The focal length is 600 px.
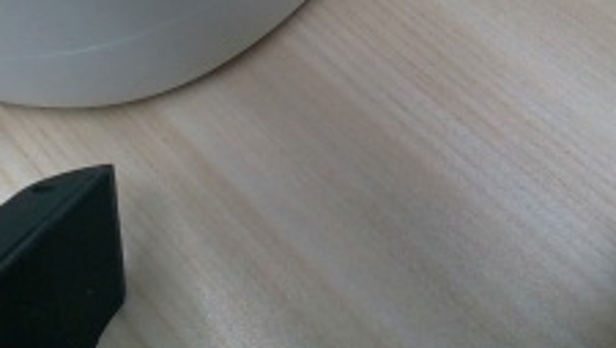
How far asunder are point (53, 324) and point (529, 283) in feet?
0.239

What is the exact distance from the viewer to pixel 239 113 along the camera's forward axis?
0.116 metres

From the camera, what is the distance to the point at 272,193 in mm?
109

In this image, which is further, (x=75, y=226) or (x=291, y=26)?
(x=291, y=26)

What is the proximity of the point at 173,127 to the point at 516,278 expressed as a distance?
6.8 centimetres

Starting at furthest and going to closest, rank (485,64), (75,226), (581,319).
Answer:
(485,64)
(581,319)
(75,226)

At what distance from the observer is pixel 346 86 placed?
0.117 metres

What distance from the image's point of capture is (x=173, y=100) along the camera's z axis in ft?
0.388

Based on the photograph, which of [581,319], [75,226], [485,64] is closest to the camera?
[75,226]

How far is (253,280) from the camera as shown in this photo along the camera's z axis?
0.338ft

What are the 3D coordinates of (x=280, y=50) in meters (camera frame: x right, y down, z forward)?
(-0.005, -0.025, 0.122)

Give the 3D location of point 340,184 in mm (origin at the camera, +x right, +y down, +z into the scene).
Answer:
(6, 2, 109)

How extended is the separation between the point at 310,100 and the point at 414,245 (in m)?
0.035

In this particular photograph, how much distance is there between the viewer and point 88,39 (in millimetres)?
95

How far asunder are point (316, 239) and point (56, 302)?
1.81 inches

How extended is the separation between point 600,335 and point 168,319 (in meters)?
0.071

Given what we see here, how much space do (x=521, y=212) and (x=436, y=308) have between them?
0.92 inches

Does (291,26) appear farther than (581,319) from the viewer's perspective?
Yes

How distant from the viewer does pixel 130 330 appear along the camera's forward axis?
0.332ft

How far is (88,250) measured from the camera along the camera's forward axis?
7.8 cm

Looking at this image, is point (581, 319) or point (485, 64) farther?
point (485, 64)

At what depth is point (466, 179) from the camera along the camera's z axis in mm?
108

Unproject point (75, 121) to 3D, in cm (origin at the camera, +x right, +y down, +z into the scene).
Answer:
(-4.5, -1.0, 11.8)
